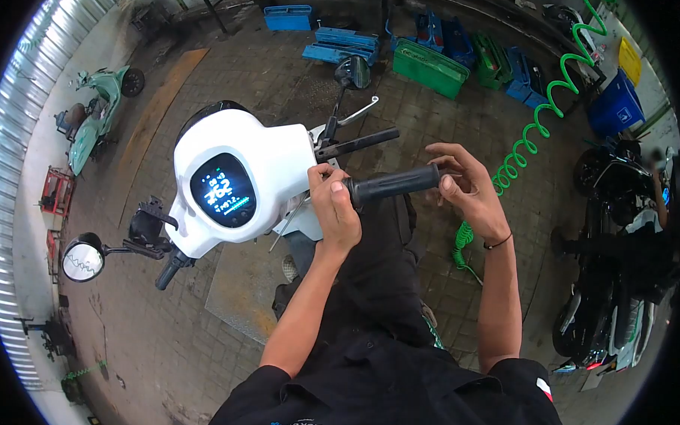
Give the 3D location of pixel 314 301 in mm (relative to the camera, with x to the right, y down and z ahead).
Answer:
(-40, 143, 351)

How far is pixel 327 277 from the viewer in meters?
0.352

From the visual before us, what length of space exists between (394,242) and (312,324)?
0.268 m

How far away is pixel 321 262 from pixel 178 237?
29.2cm

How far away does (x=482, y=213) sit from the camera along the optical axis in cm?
25.3

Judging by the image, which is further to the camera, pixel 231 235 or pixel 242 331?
pixel 242 331

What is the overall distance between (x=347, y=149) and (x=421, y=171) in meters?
0.152

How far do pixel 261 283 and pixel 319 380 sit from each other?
1.157 metres

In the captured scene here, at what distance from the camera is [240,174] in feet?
1.198

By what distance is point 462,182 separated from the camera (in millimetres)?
321

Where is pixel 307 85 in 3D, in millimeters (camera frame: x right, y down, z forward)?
(-249, -981, 1597)

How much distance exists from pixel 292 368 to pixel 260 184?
1.072 feet

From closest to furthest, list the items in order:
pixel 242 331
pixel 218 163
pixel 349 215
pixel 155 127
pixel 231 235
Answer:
pixel 349 215 → pixel 218 163 → pixel 231 235 → pixel 242 331 → pixel 155 127

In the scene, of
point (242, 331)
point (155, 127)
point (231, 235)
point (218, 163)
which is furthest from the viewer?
point (155, 127)

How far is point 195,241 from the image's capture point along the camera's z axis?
1.254ft

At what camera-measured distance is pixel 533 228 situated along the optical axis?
44.83 inches

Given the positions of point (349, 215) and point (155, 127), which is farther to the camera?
point (155, 127)

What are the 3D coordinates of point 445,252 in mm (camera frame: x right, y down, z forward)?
(634, 240, 1280)

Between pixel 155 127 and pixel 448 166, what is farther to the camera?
pixel 155 127

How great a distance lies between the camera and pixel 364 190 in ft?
1.024

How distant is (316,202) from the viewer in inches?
13.30

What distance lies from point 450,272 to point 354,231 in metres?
1.188

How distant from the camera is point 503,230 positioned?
0.257m
